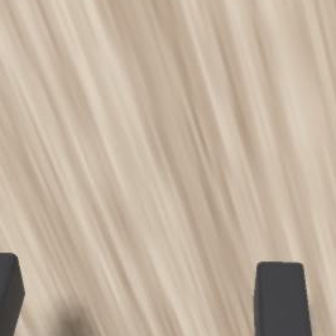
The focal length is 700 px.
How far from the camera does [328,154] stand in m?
0.12

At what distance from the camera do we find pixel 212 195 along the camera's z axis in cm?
12.6

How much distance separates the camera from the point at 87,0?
0.11 m

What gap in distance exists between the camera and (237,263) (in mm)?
132

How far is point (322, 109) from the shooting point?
115 millimetres

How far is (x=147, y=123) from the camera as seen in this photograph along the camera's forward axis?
122 millimetres

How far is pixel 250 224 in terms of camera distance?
12.8 centimetres
